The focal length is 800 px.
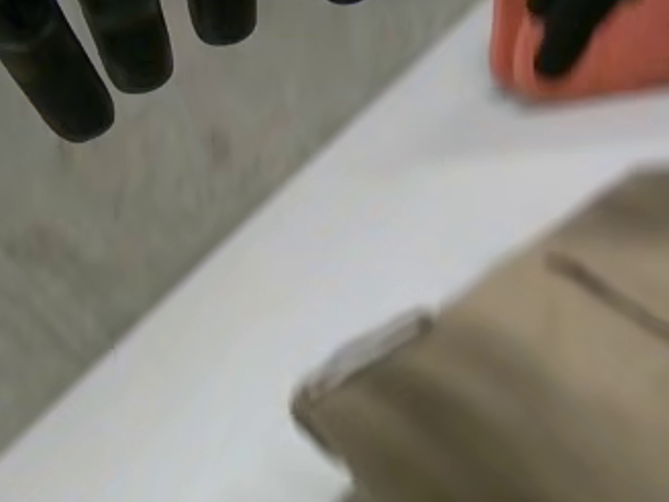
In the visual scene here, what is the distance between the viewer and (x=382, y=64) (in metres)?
0.849

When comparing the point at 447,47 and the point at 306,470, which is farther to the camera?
the point at 447,47

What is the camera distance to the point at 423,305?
45.8 centimetres

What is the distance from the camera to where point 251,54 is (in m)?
0.761

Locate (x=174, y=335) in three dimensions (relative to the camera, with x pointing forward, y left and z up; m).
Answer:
(0.639, 0.126, -0.068)

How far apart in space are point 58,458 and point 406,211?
12.15 inches

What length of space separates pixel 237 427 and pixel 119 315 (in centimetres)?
26.8

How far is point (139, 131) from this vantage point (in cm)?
70.5

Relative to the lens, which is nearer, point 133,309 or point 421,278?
point 421,278

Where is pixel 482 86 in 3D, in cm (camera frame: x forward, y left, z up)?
(68.8, -12.6, 13.8)

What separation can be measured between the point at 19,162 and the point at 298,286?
25.2 cm

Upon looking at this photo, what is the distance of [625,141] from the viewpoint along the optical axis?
0.477m

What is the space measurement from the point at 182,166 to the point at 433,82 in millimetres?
249

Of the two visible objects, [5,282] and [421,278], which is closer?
[421,278]

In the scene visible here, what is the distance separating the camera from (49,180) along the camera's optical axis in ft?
2.176

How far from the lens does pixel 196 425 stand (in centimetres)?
49.9

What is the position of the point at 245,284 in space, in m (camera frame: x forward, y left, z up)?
(0.637, 0.069, -0.028)

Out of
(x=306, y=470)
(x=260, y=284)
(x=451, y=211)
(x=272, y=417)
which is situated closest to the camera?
(x=306, y=470)

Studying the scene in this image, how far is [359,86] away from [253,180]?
6.19 inches

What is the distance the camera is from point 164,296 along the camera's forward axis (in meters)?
0.722

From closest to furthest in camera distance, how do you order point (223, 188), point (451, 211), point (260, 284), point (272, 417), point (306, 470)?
point (306, 470), point (272, 417), point (451, 211), point (260, 284), point (223, 188)

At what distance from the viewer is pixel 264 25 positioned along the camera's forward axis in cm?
76.6

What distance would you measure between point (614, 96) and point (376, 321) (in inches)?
8.70
